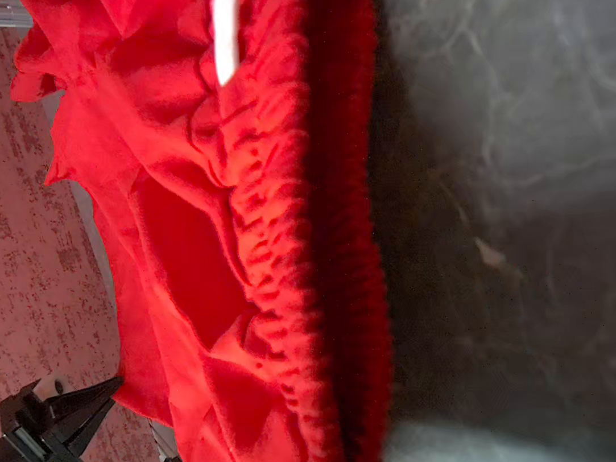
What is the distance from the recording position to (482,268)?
0.273 ft

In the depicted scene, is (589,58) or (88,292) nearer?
(589,58)

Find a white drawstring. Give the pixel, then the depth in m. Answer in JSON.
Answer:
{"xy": [227, 6], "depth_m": 0.098}

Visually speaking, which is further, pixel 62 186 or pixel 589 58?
pixel 62 186

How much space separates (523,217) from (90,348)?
801mm

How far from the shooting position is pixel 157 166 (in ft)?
0.501

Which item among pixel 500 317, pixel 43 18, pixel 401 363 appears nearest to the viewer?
pixel 500 317

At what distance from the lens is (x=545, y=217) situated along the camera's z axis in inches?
2.74

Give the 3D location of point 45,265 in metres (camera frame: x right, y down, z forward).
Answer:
(-0.455, 0.058, 0.707)

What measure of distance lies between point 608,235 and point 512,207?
17 millimetres

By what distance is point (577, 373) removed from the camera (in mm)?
71

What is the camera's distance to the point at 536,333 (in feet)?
0.249

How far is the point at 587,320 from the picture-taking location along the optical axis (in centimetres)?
6.7

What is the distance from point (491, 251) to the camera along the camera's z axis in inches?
3.16

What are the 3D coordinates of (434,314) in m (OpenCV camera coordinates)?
(0.034, 0.021, 0.098)

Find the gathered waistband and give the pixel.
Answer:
(318,283)

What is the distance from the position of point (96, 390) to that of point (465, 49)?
1.694ft

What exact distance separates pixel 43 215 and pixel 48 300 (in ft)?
0.458

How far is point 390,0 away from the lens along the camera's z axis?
0.086m
